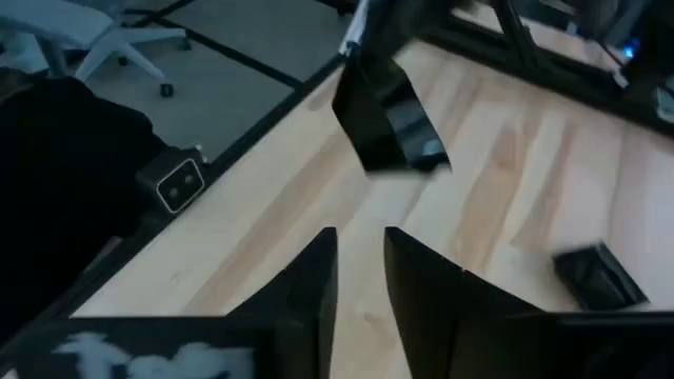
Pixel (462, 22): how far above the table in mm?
It's 19 mm up.

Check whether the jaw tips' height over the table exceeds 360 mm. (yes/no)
no

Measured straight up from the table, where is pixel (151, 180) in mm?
It's 54 mm up.

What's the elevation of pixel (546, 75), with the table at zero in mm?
Its height is 17 mm.

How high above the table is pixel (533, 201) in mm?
Its height is 0 mm.

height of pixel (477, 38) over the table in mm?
Its height is 17 mm.

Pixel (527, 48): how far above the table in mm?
Its height is 38 mm.

